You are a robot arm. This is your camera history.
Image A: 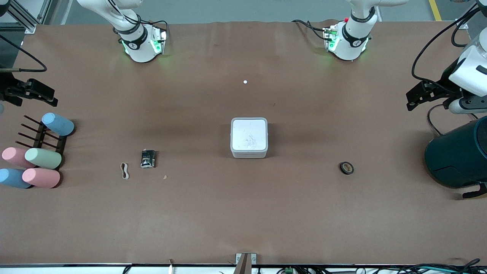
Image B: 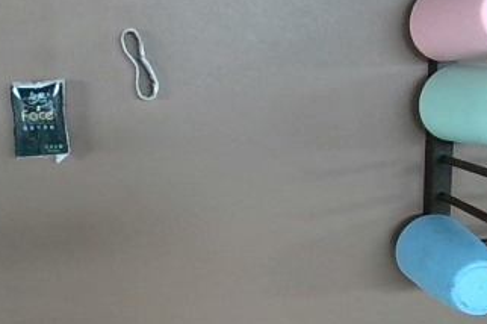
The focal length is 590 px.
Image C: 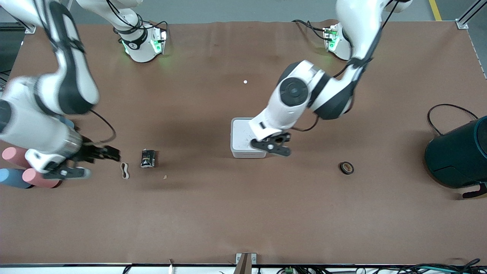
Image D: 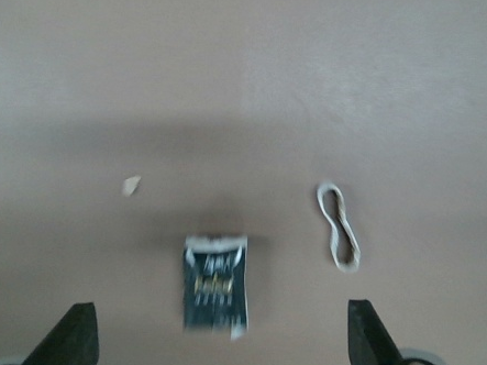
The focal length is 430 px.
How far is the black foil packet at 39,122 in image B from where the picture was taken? 0.587m
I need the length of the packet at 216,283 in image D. 0.075m
